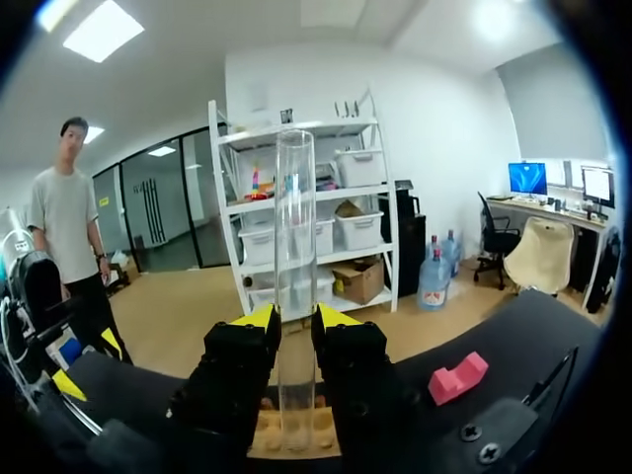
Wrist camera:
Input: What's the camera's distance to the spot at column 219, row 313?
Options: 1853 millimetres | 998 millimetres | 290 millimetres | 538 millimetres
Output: 1853 millimetres
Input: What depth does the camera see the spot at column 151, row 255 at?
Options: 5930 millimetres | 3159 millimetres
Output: 3159 millimetres
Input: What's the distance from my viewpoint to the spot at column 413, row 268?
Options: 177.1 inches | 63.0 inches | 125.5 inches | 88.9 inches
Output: 63.0 inches
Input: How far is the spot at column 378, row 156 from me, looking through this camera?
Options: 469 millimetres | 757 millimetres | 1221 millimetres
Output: 1221 millimetres
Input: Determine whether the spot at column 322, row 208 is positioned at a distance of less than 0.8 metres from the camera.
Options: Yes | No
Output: No
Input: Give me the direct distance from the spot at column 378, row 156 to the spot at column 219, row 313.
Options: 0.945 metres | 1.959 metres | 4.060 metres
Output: 1.959 metres
